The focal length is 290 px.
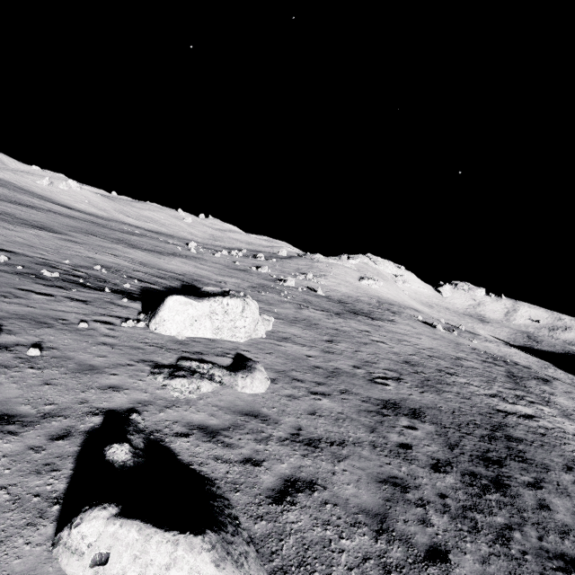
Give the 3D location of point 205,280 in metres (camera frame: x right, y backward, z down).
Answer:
(-8.76, -30.64, -0.72)

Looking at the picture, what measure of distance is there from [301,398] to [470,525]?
567cm

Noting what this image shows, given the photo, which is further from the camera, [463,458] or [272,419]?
[463,458]

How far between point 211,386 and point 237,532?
15.8 feet

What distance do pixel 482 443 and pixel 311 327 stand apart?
1420 centimetres

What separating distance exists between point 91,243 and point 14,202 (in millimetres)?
20094

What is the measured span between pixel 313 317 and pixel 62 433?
2421cm

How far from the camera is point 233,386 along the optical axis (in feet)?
32.1

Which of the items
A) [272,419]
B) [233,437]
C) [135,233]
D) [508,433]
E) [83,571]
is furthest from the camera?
[135,233]

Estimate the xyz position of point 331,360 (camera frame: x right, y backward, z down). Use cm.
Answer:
(259, -1708, 435)

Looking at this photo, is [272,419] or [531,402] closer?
[272,419]

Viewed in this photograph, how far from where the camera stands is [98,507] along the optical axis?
4.05 meters

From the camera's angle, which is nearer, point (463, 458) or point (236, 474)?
point (236, 474)

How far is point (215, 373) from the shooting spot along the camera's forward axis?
10102mm

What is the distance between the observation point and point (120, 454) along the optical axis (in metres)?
5.31

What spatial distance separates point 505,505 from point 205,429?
8721 millimetres

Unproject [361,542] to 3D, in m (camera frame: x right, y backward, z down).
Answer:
(1.41, -5.45, 4.83)

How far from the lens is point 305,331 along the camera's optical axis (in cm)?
2253

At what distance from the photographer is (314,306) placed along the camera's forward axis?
1410 inches

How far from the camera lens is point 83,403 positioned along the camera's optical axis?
6699mm

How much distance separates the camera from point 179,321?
12.5 m

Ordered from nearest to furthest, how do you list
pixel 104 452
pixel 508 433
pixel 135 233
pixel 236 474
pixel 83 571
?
pixel 83 571 < pixel 104 452 < pixel 236 474 < pixel 508 433 < pixel 135 233

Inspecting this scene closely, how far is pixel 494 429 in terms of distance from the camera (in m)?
14.2
